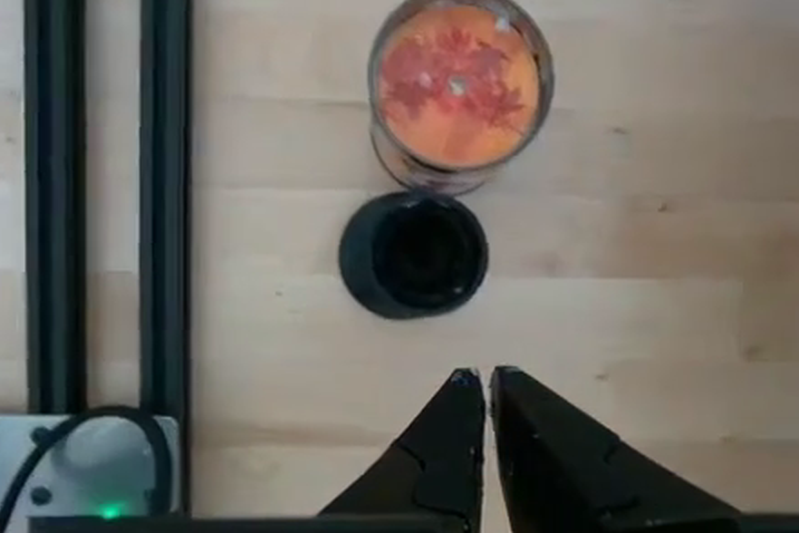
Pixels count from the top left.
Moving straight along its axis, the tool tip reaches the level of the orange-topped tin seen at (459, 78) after 6.8 inches.
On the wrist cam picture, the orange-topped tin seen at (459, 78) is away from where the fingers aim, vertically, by 2.1 inches up.
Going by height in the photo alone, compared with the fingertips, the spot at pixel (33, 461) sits lower.
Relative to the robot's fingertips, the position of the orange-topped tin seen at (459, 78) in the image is higher.
